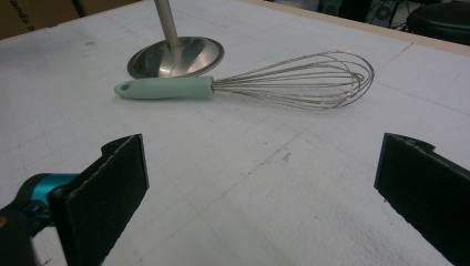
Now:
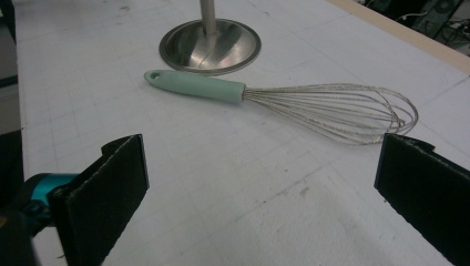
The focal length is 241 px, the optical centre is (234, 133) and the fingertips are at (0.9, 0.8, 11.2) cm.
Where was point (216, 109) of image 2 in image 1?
[189, 106]
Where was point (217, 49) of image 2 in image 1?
[184, 58]
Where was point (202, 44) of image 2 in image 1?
[168, 56]
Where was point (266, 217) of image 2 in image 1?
[254, 186]
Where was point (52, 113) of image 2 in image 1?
[22, 139]
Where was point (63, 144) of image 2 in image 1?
[35, 163]
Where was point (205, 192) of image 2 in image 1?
[189, 176]
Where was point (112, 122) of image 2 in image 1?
[86, 135]
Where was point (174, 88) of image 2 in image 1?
[145, 94]
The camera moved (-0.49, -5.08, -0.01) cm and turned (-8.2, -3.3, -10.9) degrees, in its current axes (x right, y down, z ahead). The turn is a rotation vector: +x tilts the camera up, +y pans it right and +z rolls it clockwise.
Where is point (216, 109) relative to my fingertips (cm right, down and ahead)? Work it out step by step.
Match in image 1: (189, 106)
Lens distortion: small
With the camera's turn undone = (189, 106) rotated by (8.2, 3.3, 10.9) degrees = (211, 64)
Parallax in y = 64 - 109 = -45 px
Pixels from centre = 64 - 133 = -69 px
Depth = (focal length * move down - pixels from centre * move ahead) / parallax = (241 * (-5.08) - (-69) * (-0.01)) / (-45) = (-1224.28 - 0.69) / (-45) = -1224.97 / (-45) = 27.2 cm
Right of the camera = (x - centre x) * depth / focal length = (216 - 234) * 27.2 / 241 = -2.0 cm
Down from the camera = (y - centre y) * depth / focal length = (109 - 133) * 27.2 / 241 = -2.7 cm
From the fingertips = (right, down, depth) - fingertips = (-2.0, -2.7, 27.2) - (0.9, 0.8, 11.2) = (-2.9, -3.5, 16.0) cm
Between the fingers? no
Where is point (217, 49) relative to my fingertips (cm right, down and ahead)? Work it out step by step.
Match in image 1: (184, 58)
Lens distortion: small
With the camera's turn undone = (184, 58) rotated by (8.2, 3.3, 10.9) degrees = (215, 12)
Parallax in y = 12 - 49 = -37 px
Pixels from centre = 12 - 133 = -121 px
Depth = (focal length * move down - pixels from centre * move ahead) / parallax = (241 * (-5.08) - (-121) * (-0.01)) / (-37) = (-1224.28 - 1.21) / (-37) = -1225.49 / (-37) = 33.1 cm
Right of the camera ≈ -2.2 cm
Down from the camera ≈ -11.6 cm
From the fingertips = (right, down, depth) - fingertips = (-2.2, -11.6, 33.1) - (0.9, 0.8, 11.2) = (-3.1, -12.4, 21.9) cm
Between the fingers? no
